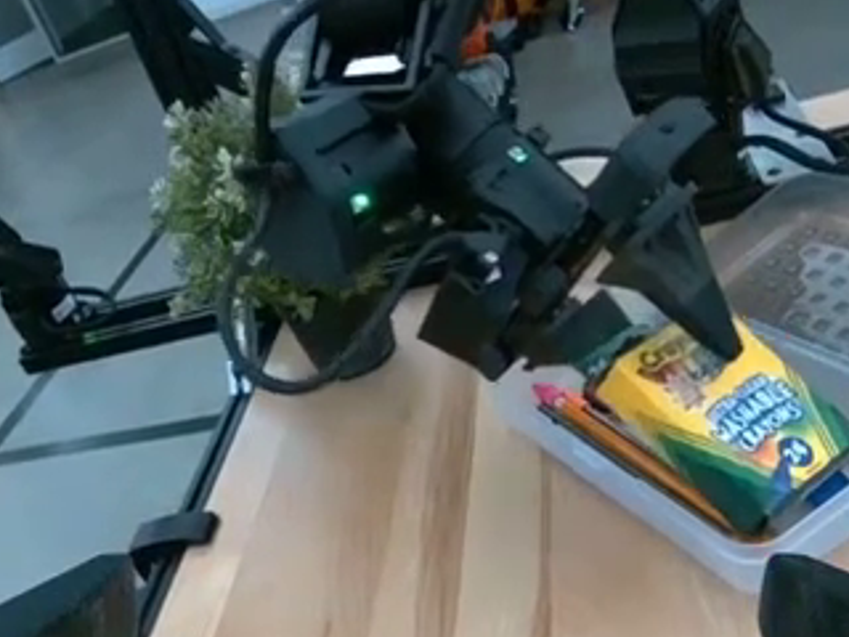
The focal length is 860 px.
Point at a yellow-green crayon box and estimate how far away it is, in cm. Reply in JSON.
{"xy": [728, 420], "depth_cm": 39.7}
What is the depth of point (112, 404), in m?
2.392
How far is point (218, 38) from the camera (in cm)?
61.8
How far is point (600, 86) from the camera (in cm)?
309.1
